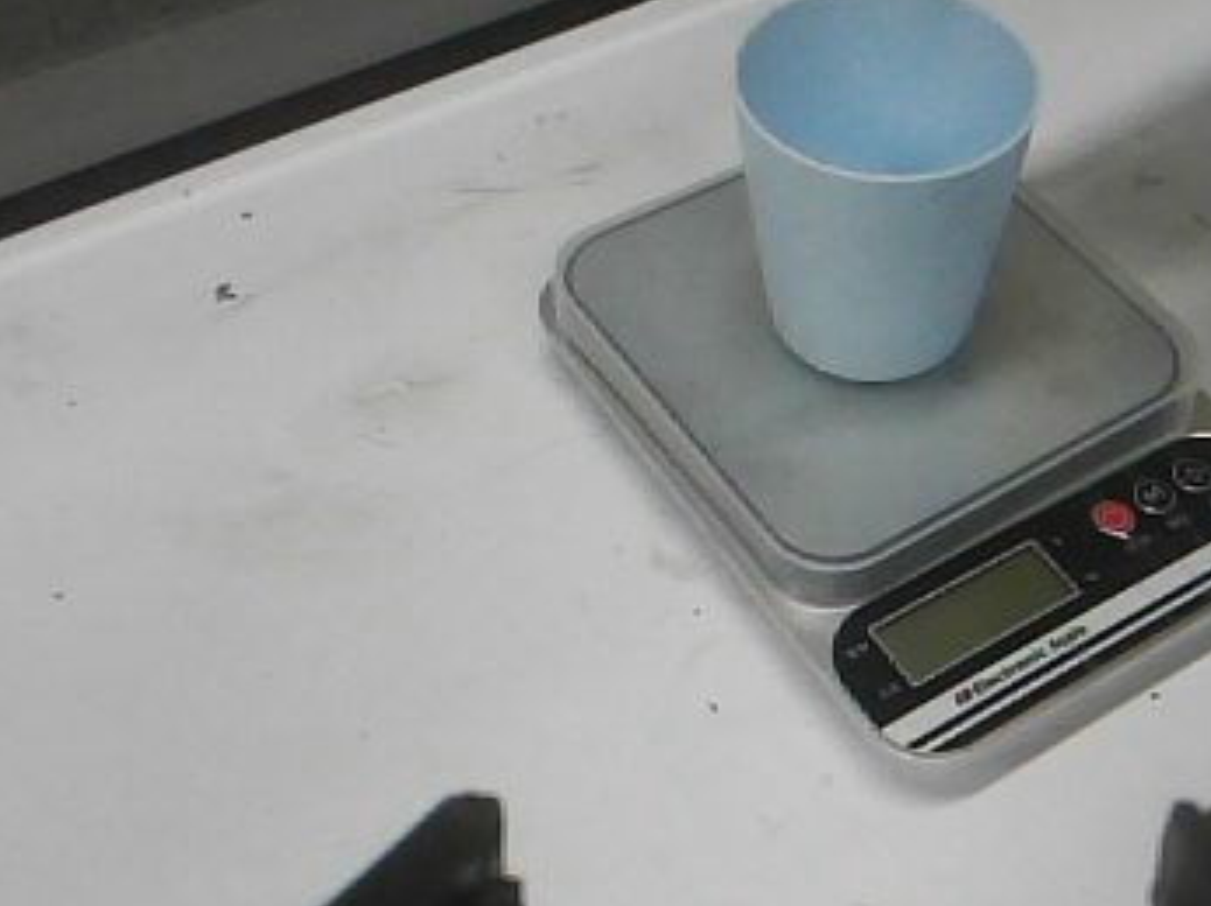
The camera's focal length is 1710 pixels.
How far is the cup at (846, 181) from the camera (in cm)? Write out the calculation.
True span ≈ 6.5 cm
Opposite edges: (747, 181), (1016, 181)
Span in the image = 1016 - 747 = 269 px
Depth = focal length · true span / span in the image = 1710 · 6.5 / 269 = 41.3 cm
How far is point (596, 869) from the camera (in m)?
0.41
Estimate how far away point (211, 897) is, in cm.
40.7
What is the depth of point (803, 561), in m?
0.43
